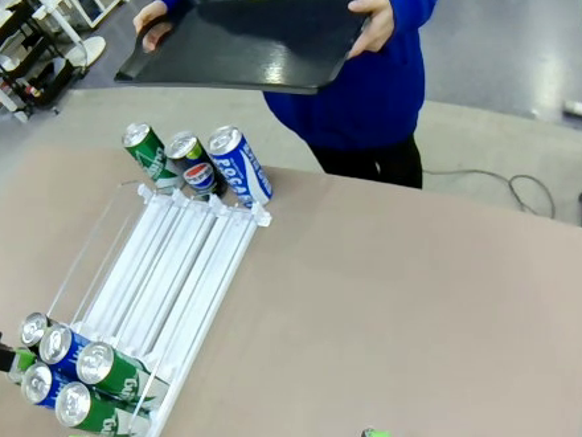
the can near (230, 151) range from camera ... 61.4 cm
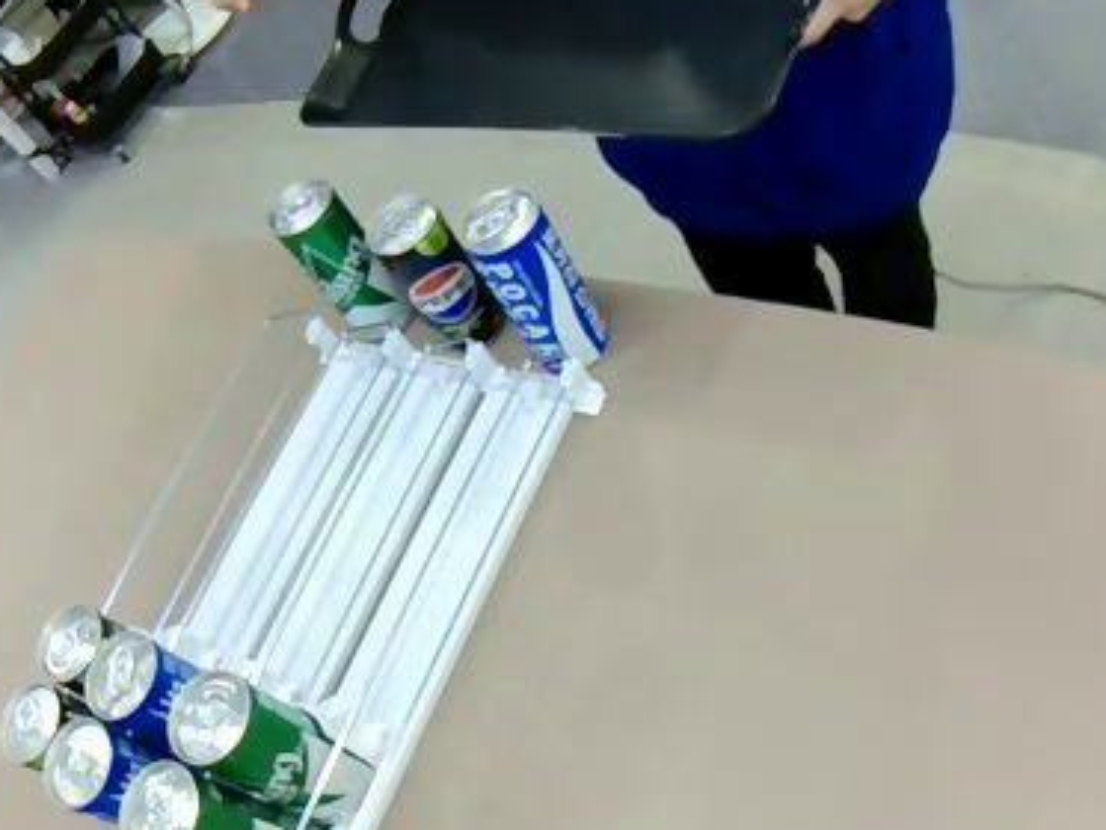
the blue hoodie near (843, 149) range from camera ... 85.5 cm
